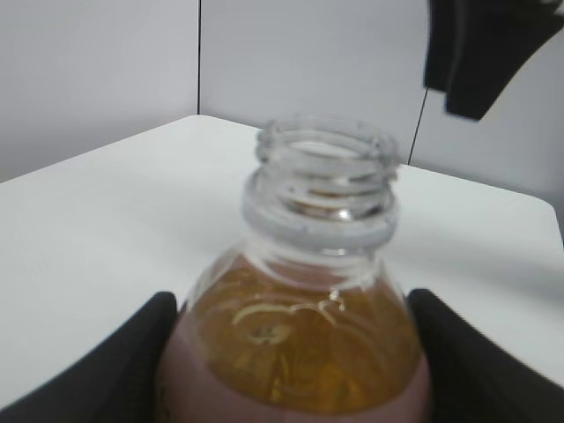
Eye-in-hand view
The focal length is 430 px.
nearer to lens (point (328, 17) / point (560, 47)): Point (560, 47)
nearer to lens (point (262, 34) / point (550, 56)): Point (550, 56)
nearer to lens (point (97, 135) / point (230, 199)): Point (230, 199)
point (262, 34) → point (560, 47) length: 35.6 centimeters
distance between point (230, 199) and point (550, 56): 37.8 centimeters
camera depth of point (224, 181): 48.4 centimeters
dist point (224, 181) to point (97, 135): 22.2 centimeters
